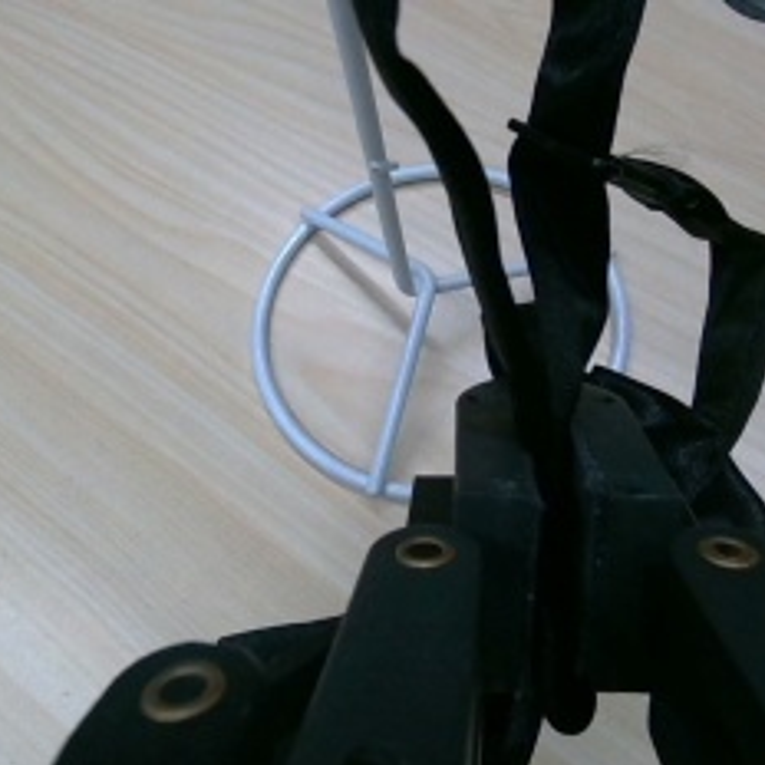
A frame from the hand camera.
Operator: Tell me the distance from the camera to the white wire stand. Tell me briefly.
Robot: Looks like 27.7 centimeters.
